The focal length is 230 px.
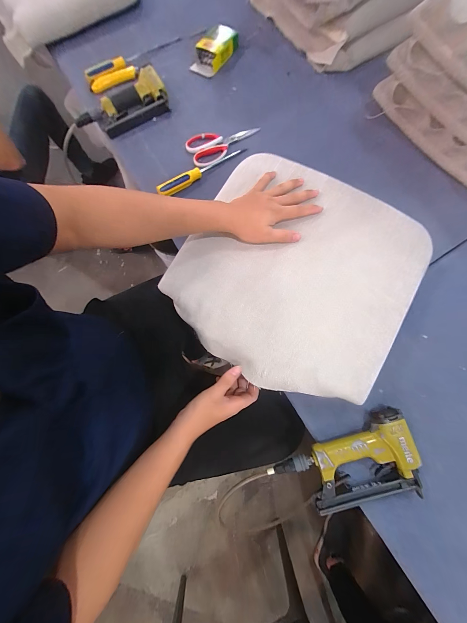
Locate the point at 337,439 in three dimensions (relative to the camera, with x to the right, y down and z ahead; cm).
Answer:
(19.4, 23.9, 43.6)

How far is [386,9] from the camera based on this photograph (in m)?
0.63

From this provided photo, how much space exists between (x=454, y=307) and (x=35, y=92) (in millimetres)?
1945

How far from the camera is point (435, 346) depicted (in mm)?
484

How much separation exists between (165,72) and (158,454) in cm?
99.1

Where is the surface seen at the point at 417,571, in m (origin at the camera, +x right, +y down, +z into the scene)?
(0.311, 0.438, 0.396)

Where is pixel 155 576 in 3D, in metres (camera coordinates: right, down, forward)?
(-0.351, 1.196, 1.056)

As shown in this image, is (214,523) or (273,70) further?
(214,523)

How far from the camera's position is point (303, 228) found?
1.521 ft

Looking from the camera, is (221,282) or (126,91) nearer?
(221,282)

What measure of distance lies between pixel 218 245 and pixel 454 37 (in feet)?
2.05

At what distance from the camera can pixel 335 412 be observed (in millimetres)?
459

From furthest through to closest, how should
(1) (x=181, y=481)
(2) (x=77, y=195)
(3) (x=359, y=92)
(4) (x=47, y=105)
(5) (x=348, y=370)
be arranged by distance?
(4) (x=47, y=105) > (3) (x=359, y=92) > (1) (x=181, y=481) > (5) (x=348, y=370) > (2) (x=77, y=195)

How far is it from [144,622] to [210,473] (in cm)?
118.0

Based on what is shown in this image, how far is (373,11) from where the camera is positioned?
621 mm

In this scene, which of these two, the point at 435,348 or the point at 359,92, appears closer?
the point at 435,348

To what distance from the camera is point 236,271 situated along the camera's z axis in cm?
45.0

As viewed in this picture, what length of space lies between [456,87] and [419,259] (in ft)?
1.25

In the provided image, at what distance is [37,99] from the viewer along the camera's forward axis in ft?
3.90

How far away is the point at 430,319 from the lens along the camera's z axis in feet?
1.64

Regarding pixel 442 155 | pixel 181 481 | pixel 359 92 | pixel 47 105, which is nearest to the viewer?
pixel 181 481

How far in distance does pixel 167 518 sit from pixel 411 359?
1.27m

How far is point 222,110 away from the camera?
675mm
